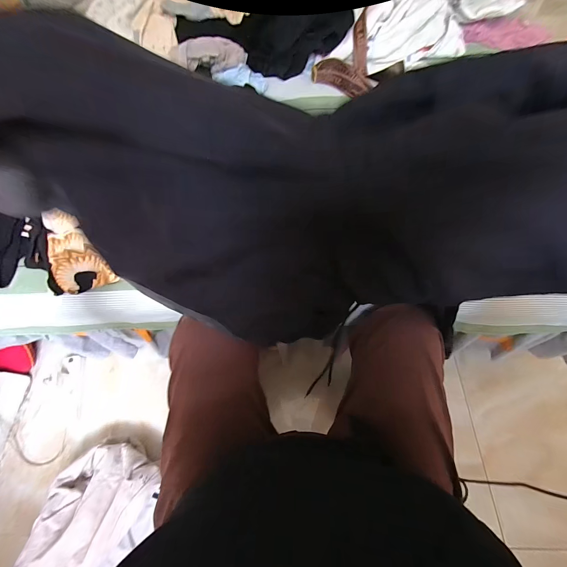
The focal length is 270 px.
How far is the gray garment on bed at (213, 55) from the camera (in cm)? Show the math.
Edge pixels: (170, 53), (247, 57)
Actual size: about 20.2 cm
Apparent size = sqrt((247 - 170)^2 + (57 - 53)^2) = 77 px
Distance = focal length * actual size / apparent size = 270 * 20.2 / 77 = 70.8 cm
